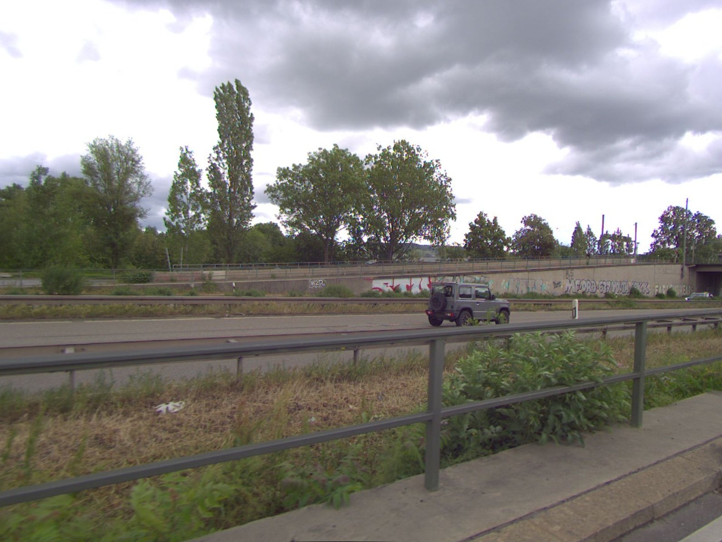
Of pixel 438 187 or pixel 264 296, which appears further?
pixel 438 187

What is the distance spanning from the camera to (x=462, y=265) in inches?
2251

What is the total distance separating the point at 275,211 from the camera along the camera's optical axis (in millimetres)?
47436

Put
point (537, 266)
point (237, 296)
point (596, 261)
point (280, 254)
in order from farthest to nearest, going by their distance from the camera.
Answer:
point (596, 261) → point (537, 266) → point (280, 254) → point (237, 296)

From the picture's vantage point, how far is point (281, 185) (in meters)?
46.4

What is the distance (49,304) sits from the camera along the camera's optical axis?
1426cm

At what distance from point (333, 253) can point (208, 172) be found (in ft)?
78.0

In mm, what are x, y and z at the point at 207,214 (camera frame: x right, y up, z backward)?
(-16910, 5979, -48464)

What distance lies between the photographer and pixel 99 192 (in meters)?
37.5

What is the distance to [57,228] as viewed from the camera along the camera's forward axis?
37.1 m

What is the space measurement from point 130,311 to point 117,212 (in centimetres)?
2881

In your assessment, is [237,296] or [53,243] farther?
[53,243]

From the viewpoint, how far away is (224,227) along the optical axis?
4635 cm

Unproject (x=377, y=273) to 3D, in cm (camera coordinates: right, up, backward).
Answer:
(156, -23, -4142)

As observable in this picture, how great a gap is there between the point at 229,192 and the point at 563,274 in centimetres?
4414

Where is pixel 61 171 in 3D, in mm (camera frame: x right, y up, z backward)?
(-30223, 9568, -43680)

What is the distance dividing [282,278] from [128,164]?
738 inches

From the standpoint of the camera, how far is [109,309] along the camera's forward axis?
1531cm

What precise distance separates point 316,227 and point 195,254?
46.9 feet

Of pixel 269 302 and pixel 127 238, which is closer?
pixel 269 302

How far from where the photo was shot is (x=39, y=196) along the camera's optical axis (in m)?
37.5

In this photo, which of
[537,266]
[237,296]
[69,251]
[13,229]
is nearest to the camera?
[237,296]

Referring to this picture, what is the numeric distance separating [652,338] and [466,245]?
55111 millimetres
